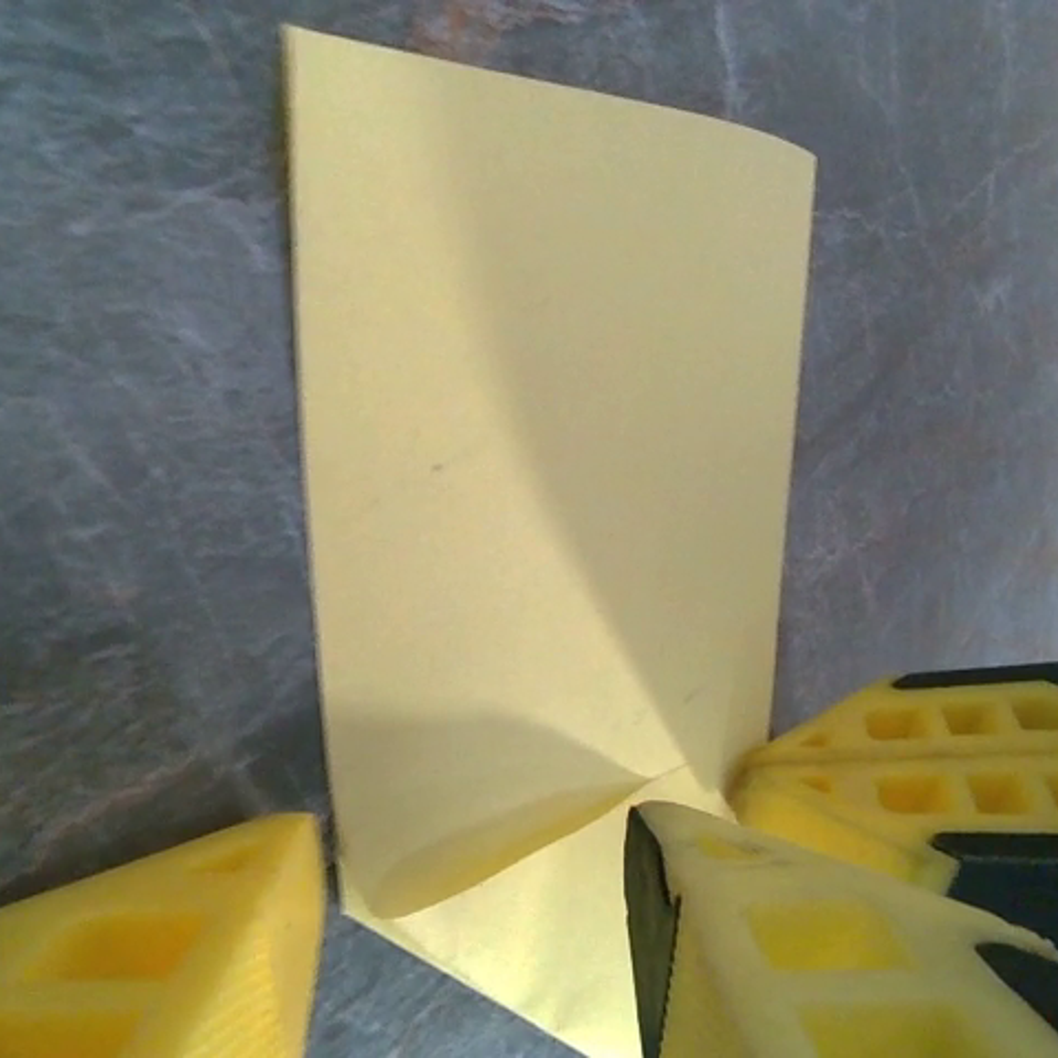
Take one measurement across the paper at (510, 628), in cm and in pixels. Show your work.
Physical size ≈ 12.3 cm
Opposite edges: (483, 993), (551, 88)
Apparent size = √((551 - 483)² + (993 - 88)²) = 908 px
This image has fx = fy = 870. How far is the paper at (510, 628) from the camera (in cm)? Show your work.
Depth = focal length · physical size / apparent size = 870 · 12.3 / 908 = 11.8 cm
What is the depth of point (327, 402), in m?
0.094
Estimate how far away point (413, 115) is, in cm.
9.9
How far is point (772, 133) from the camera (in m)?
0.154
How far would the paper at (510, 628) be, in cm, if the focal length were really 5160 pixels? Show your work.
Depth = focal length · physical size / apparent size = 5160 · 12.3 / 908 = 69.9 cm
